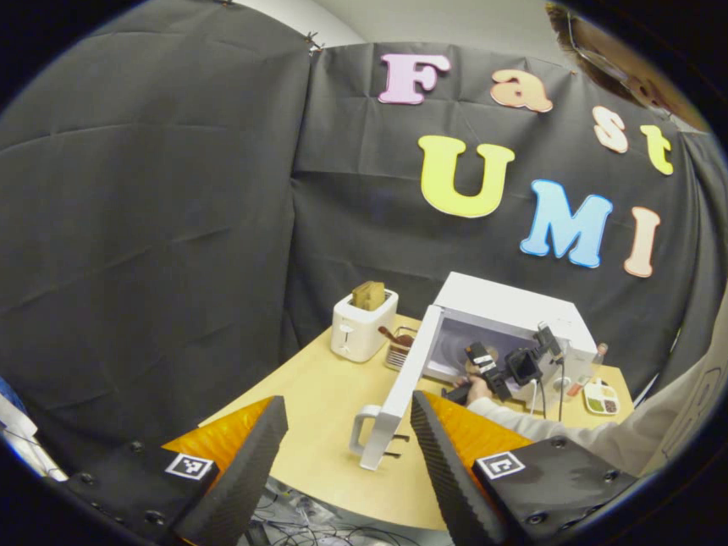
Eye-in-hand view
Say the depth of the point at (157, 313). Give it in metres. -> The depth is 0.627 m.
Distance from the point at (399, 304) to the point at (239, 245) in metres? -> Roughly 0.668 m in a straight line.
Not the pixel distance, the real one: how far is the point at (253, 396) from the point at (373, 160) in metres? -> Best guess: 0.983 m.
whether the point at (448, 348) is farther from the viewer than the point at (399, 304)
(Y/N) -> N
What's the range from the camera to the point at (239, 245) in metres? -> Looks like 0.876 m.
Checking: how far is the point at (437, 144) from my camera right now in metres? -> The camera is 0.868 m from the point at (437, 144).
Distance from the point at (437, 144) to the point at (448, 348) in metres? -> 0.792 m
